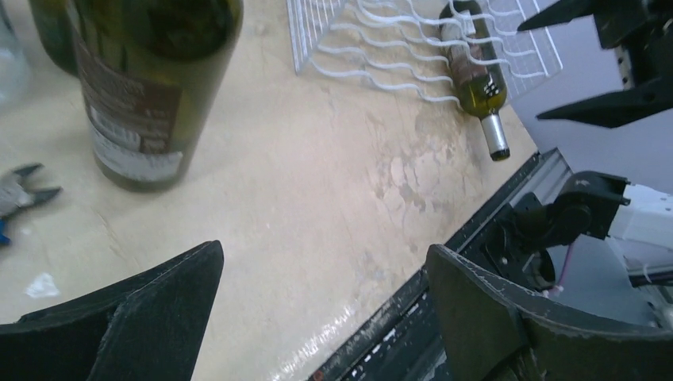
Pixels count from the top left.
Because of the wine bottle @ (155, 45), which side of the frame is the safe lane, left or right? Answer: Right
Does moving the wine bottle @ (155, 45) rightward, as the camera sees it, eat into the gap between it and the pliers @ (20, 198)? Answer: No
